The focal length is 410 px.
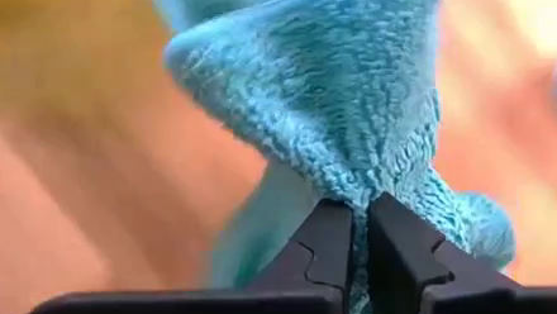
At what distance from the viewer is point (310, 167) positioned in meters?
0.094

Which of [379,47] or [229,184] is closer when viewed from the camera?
[379,47]

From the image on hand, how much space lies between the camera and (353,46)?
0.310 feet

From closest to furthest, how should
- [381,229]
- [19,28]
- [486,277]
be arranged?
[486,277], [381,229], [19,28]

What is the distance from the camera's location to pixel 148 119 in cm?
22.5

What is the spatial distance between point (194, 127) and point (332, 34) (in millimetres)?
143

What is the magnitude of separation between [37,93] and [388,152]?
19.7 cm

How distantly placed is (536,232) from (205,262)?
0.650 feet

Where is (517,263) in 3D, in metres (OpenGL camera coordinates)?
(0.146, -0.065, -0.241)

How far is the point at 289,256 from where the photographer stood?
0.230 ft

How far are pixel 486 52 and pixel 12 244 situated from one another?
28.3 cm

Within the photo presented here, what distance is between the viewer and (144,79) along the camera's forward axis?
8.86 inches

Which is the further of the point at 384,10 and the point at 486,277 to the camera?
the point at 384,10

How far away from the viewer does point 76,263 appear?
0.224m

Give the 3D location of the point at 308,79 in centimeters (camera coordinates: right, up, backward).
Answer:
(0.7, 1.8, -9.7)

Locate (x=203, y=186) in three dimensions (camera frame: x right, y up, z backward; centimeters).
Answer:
(-3.9, -1.6, -22.6)

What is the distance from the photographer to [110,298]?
38 mm

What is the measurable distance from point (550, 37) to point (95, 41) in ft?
0.886

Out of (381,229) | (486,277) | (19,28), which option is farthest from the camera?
(19,28)

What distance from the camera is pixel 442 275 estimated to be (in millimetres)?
62

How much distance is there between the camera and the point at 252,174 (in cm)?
22.7

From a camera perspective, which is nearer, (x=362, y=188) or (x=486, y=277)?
(x=486, y=277)

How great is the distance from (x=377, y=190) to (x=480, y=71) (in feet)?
0.614
